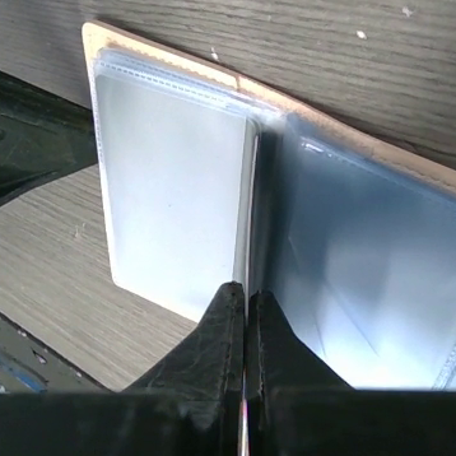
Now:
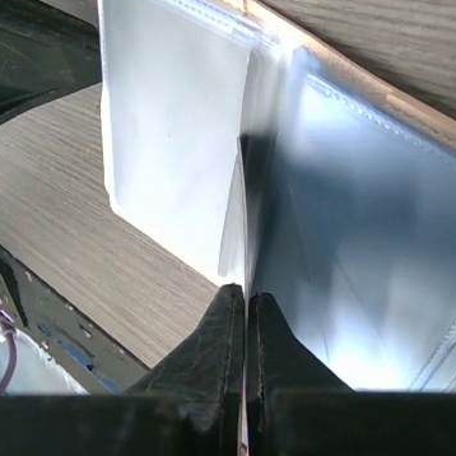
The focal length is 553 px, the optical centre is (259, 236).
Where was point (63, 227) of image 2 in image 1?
[18, 254]
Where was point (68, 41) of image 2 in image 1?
moved
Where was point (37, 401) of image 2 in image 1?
on the gripper
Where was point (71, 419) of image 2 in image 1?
on the gripper
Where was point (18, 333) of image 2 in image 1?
out of view
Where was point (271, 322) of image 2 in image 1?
on the gripper
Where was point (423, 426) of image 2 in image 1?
on the gripper
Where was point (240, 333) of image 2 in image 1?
on the gripper
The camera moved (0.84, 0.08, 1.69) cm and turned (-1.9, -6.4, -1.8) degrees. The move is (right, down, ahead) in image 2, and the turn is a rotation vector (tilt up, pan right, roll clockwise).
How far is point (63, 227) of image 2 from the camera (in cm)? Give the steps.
Match in image 1: (18, 254)
Lens distortion: small
Corrected for the turn = (18, 254) rotated by (1.9, 6.4, 1.8) degrees = (88, 229)
Disparity in x = 88 - 63 = 25 px
Pixels from centre = 88 - 259 = -171 px
Depth = (focal length * move right - pixels from centre * move ahead) / disparity = (553 * 0.84 - (-171) * 1.69) / 25 = (464.52 - (-288.99)) / 25 = 753.51 / 25 = 30.1 cm
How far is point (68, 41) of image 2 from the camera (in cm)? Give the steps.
Match in image 1: it moved, so can't triangulate
Depth ≈ 16.5 cm
